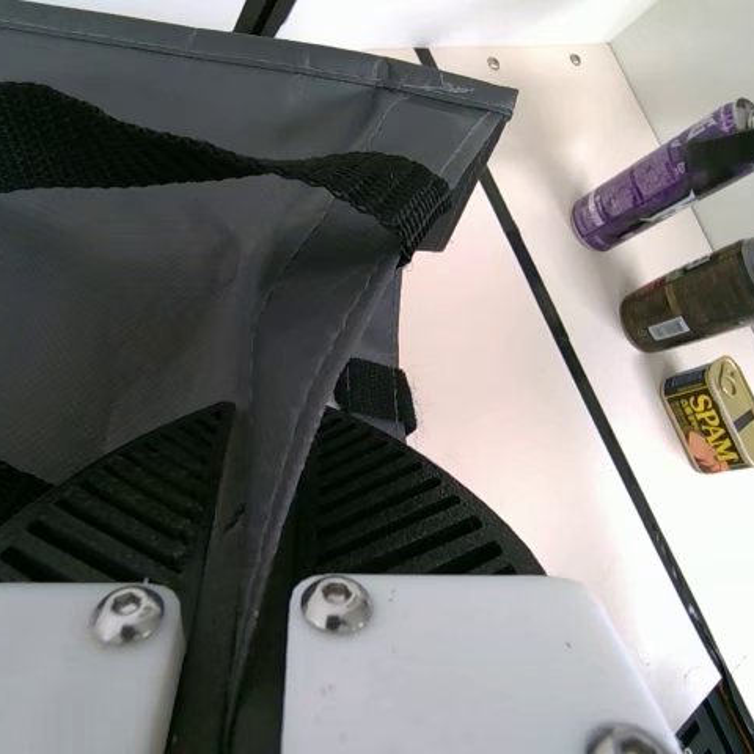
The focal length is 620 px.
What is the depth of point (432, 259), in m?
0.491
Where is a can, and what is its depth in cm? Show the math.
Pixel: (724, 432)
Edges: (693, 369), (740, 467)
Apparent span = √((740 - 693)² + (467 - 369)²) = 109 px
True span ≈ 9.3 cm
Depth = focal length · true span / apparent span = 620 · 9.3 / 109 = 52.9 cm
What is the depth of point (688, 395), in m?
0.551
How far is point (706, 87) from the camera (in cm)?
65.0
